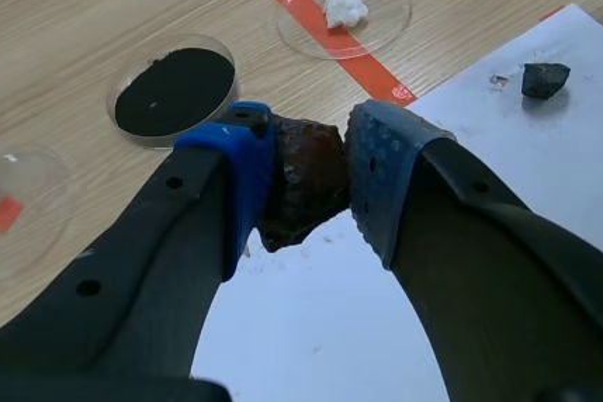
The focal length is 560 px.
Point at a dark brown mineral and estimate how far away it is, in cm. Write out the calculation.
Position in the image: (301, 191)
Edges: (275, 183), (348, 194)
Size in the image = sqrt((348 - 275)^2 + (194 - 183)^2) = 74 px
Physical size ≈ 2.0 cm
Distance = focal length * physical size / size in the image = 560 * 2.0 / 74 = 15.1 cm
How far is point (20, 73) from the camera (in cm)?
41.9
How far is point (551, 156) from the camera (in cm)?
28.6
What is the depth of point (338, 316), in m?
0.260
